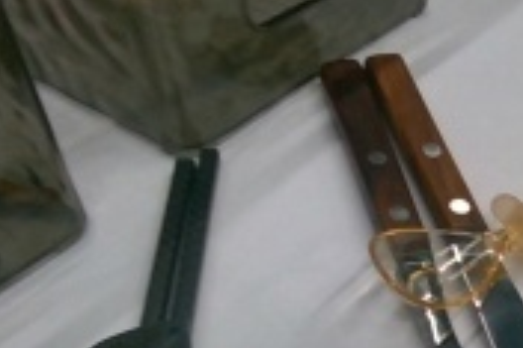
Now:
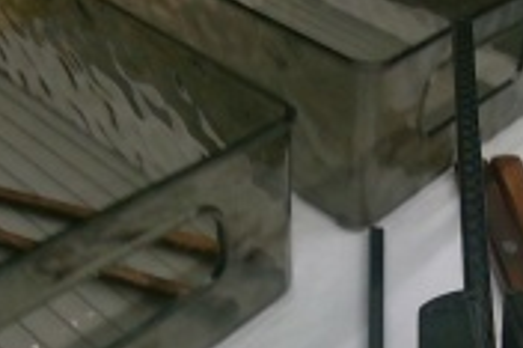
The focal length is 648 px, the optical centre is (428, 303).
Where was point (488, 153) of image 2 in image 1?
[363, 55]
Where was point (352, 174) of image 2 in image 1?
[156, 77]
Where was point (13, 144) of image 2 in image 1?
out of view
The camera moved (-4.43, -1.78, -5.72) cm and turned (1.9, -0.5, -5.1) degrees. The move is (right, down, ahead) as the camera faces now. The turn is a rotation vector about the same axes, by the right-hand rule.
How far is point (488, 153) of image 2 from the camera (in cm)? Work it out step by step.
Same point in image 1: (363, 55)
Lens distortion: small
Corrected for the turn = (363, 55) rotated by (-1.9, 0.5, 5.1) degrees = (391, 75)
Disparity in x = 391 - 488 = -97 px
Pixels from centre = 391 - 428 = -37 px
Depth = (focal length × move right - pixels from centre × move ahead) / disparity = (648 × (-4.43) - (-37) × (-5.72)) / (-97) = (-2870.64 - 211.64) / (-97) = -3082.28 / (-97) = 31.8 cm
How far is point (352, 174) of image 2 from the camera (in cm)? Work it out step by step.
Same point in image 1: (156, 77)
Lens distortion: small
Corrected for the turn = (156, 77) rotated by (-1.9, 0.5, 5.1) degrees = (186, 79)
Disparity in x = 186 - 352 = -166 px
Pixels from centre = 186 - 428 = -242 px
Depth = (focal length × move right - pixels from centre × move ahead) / disparity = (648 × (-4.43) - (-242) × (-5.72)) / (-166) = (-2870.64 - 1384.24) / (-166) = -4254.88 / (-166) = 25.6 cm
